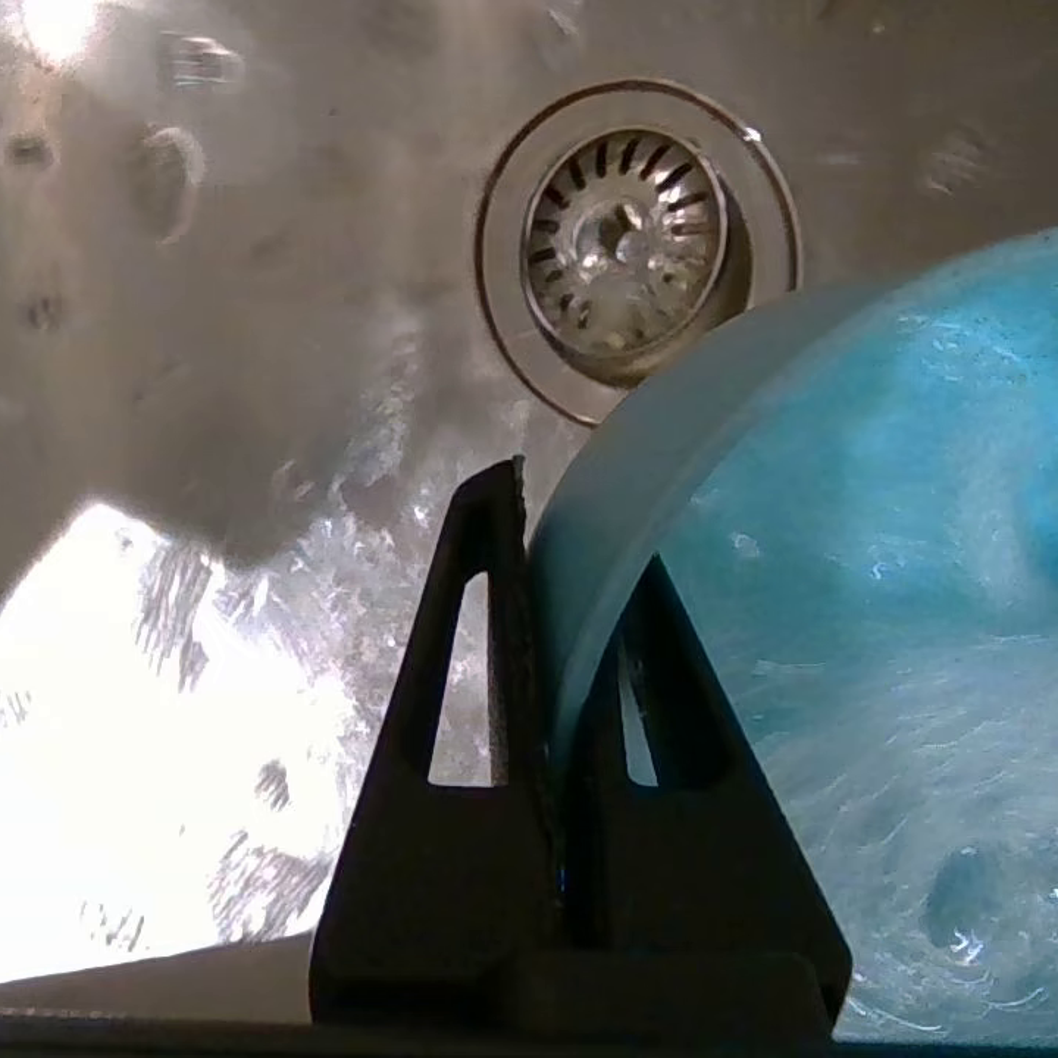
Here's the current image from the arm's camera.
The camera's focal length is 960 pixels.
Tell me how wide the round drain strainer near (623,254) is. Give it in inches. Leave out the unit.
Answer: 2.6
